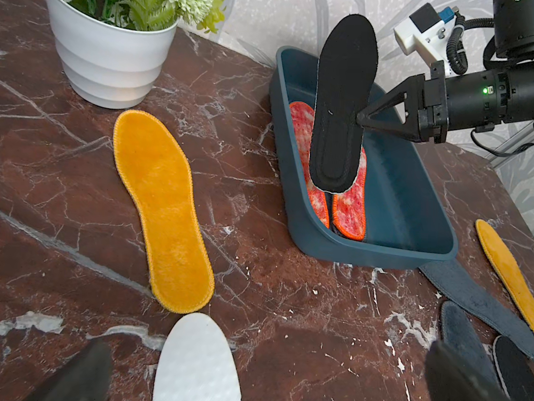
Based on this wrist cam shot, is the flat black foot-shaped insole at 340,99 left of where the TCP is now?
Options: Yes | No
No
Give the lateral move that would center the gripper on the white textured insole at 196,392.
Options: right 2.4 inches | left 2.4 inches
left 2.4 inches
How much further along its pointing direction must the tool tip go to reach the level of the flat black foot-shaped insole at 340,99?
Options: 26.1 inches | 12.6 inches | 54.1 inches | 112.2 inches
12.6 inches
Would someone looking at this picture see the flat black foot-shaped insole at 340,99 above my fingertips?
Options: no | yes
yes
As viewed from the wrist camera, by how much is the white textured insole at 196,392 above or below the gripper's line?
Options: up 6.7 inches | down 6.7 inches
down 6.7 inches
